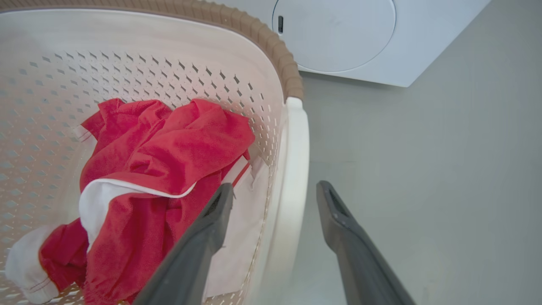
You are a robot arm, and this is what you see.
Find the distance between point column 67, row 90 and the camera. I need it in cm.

21.0 centimeters

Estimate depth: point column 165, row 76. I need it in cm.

19.8 centimeters

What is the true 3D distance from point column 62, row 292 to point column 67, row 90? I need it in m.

0.196 meters

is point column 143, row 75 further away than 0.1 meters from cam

Yep

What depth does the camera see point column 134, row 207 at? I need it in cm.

17.9 centimeters

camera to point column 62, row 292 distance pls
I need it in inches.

6.6 inches

